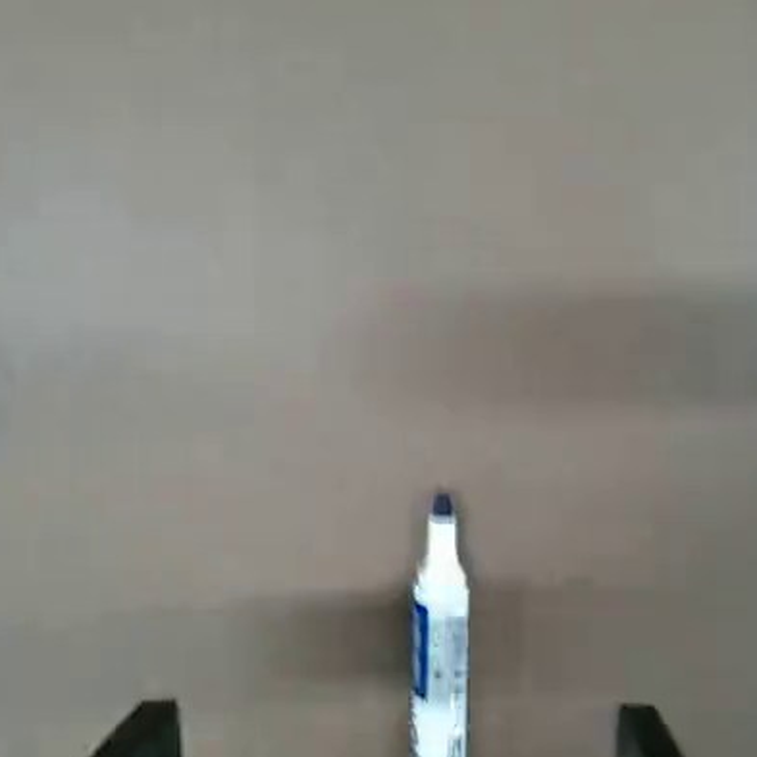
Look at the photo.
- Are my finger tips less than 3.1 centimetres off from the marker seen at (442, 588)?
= No.
